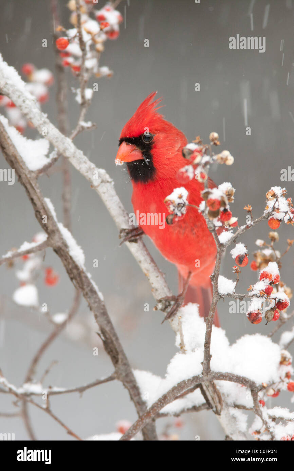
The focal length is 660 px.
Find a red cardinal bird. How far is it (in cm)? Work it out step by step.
Position in the image: (151, 191)
Opposite edges: (138, 108), (217, 325)
Size in the image = √((217 − 138)² + (325 − 108)²) = 231 px
True size ≈ 18.5 cm
Distance from the camera = focal length × true size ÷ size in the image = 660 × 18.5 ÷ 231 = 52.9 cm
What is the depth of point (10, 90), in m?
0.470
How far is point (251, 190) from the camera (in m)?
0.735
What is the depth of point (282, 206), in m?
0.352
